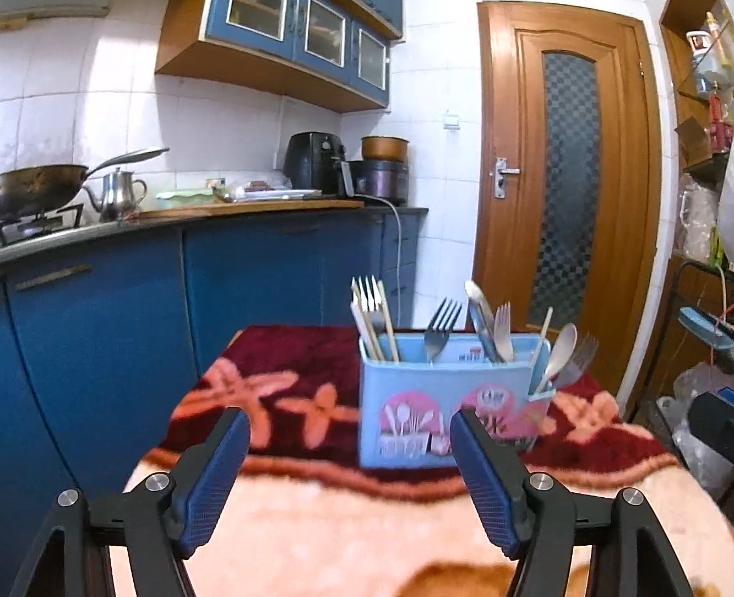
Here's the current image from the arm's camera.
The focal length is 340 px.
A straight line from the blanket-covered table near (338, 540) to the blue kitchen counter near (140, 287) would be 57cm long.
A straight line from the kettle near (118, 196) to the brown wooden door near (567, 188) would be 165cm long.
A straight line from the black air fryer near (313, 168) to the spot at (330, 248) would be 37cm long.
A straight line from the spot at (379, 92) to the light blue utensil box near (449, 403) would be 163cm long.
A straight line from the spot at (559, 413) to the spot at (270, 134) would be 146cm long.
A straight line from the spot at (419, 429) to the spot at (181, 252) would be 58cm long.
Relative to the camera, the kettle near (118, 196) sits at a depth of 77cm.
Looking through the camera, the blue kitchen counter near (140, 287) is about 55cm away.
